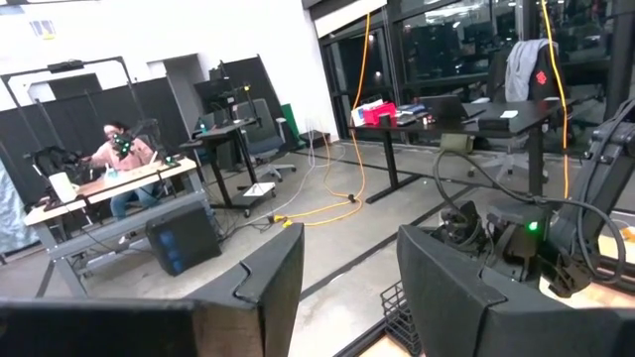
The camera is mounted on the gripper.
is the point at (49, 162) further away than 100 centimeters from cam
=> Yes
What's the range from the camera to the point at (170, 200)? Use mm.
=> 2852
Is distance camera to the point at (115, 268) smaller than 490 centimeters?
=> Yes
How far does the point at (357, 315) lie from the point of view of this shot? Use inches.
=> 72.4
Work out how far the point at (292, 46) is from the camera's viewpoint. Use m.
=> 5.247
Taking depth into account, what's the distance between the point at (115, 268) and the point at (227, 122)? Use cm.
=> 180.3
